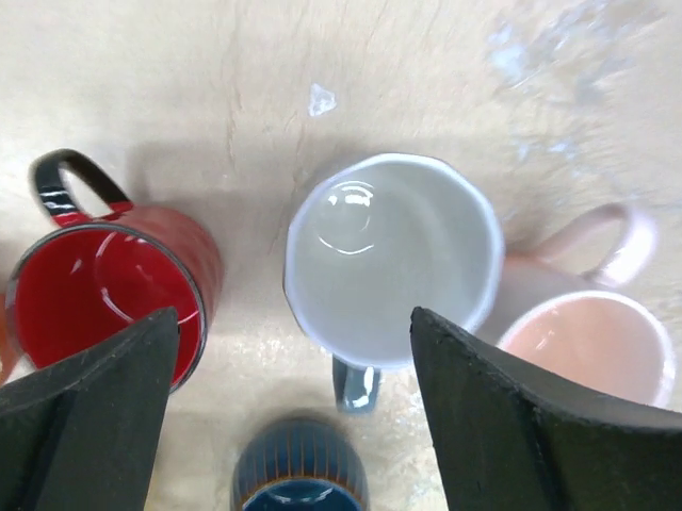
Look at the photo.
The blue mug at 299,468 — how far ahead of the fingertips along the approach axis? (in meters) 0.010
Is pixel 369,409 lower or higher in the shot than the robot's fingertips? lower
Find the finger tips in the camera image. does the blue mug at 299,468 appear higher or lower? lower
